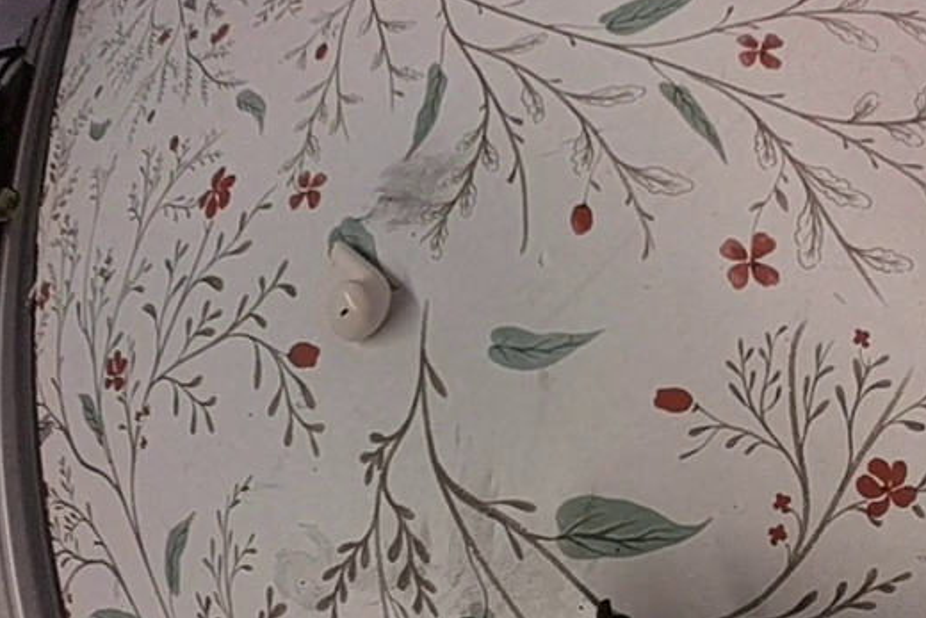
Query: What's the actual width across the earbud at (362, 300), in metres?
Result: 0.015 m.
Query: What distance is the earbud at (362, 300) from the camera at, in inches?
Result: 5.8 in.
